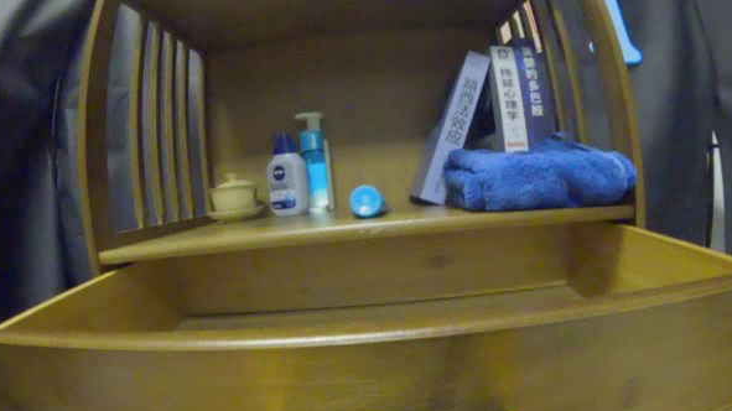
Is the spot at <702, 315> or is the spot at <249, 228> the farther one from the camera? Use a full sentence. Measured from the camera, the farther of the spot at <702, 315> and the spot at <249, 228> is the spot at <249, 228>.
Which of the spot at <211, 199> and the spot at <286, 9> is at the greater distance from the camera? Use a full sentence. For the spot at <211, 199> versus the spot at <286, 9>, the deeper object is the spot at <211, 199>.
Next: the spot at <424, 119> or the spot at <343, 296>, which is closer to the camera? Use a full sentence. Of the spot at <424, 119> and the spot at <343, 296>, the shallower in depth is the spot at <343, 296>.
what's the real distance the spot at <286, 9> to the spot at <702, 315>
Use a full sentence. As the crow flies, the spot at <286, 9> to the spot at <702, 315> is 659 millimeters.
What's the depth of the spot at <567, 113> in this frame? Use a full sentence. The image puts the spot at <567, 113> at a depth of 462 millimeters.
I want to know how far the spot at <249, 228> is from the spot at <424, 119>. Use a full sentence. The spot at <249, 228> and the spot at <424, 119> are 406 millimeters apart.
